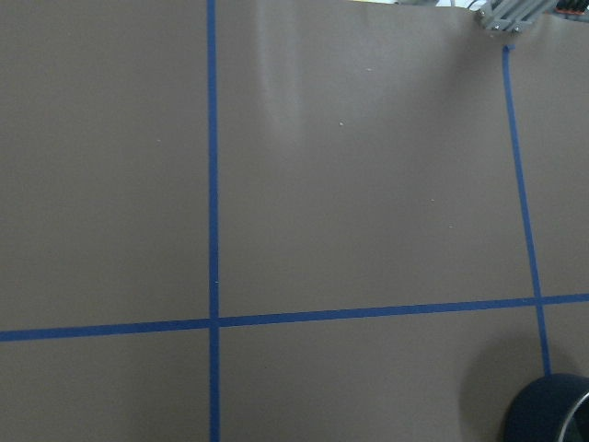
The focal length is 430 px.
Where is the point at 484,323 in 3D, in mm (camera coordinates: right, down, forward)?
(224, 119, 503)

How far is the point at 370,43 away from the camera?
0.523m

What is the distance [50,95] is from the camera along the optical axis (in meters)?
0.447

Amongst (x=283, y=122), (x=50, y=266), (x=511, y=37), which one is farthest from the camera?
(x=511, y=37)

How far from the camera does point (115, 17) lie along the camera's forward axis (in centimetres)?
46.5

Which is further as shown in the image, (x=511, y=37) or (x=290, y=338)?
(x=511, y=37)

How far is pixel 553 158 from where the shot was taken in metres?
0.554

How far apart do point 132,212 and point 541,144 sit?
510mm

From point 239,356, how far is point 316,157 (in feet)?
0.777

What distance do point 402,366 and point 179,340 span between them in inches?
9.68

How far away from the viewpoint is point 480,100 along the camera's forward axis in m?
0.547

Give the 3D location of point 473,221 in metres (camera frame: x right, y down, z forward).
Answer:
(0.219, -0.002, 0.522)

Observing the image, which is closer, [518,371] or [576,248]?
[518,371]

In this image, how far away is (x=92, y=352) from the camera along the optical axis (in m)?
0.415

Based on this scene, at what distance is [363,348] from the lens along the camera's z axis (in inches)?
18.67

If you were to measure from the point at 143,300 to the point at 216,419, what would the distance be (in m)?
0.142

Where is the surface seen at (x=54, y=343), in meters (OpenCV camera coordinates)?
(-0.230, 0.116, 0.410)

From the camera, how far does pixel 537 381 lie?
1.584 feet

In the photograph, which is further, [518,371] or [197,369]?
[518,371]

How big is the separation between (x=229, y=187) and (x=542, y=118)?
41.9 cm

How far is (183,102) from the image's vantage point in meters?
0.468

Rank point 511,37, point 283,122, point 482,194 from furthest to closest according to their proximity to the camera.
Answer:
point 511,37
point 482,194
point 283,122

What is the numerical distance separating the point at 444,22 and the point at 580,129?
9.12 inches
